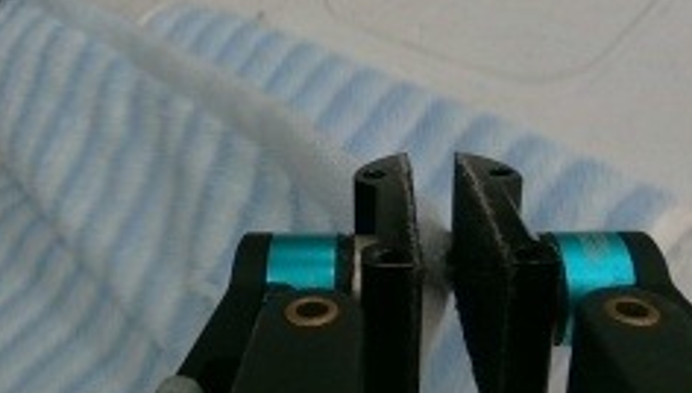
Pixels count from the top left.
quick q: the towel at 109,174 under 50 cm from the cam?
Yes

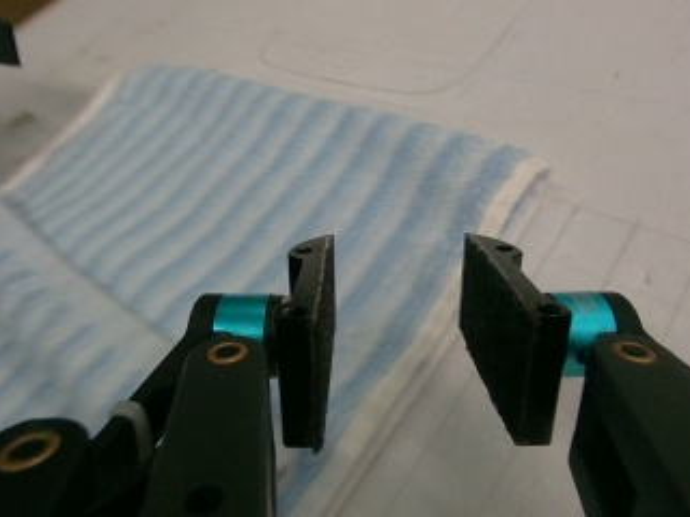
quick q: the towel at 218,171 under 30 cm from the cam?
Yes

